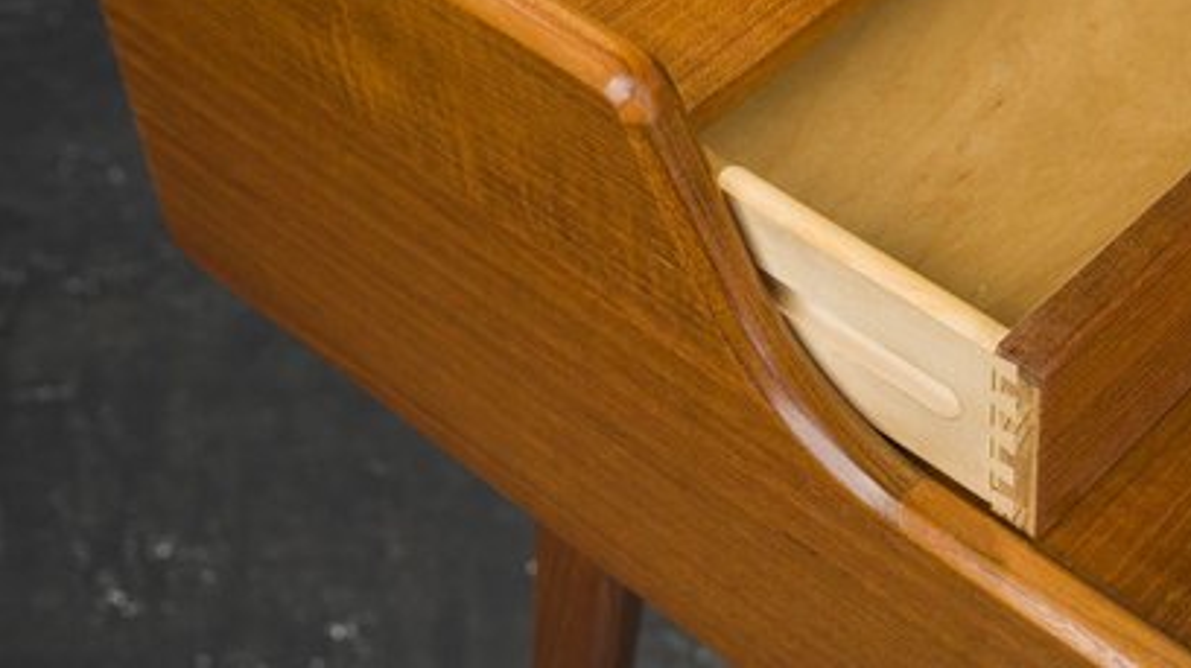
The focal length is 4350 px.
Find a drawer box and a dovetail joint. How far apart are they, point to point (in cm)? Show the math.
Drawer box: at (1169, 80), depth ~ 157.0 cm
Dovetail joint: at (1011, 444), depth ~ 137.8 cm
Gap in the image plane ~ 13.3 cm
Depth gap = 157.0 - 137.8 = 19.2 cm
Total distance = sqrt(gap in the image plane**2 + depth gap**2) = sqrt(13.3**2 + 19.2**2) = 23.4 cm
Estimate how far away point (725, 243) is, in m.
1.392
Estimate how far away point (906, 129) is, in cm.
154.4
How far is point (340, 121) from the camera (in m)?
1.521
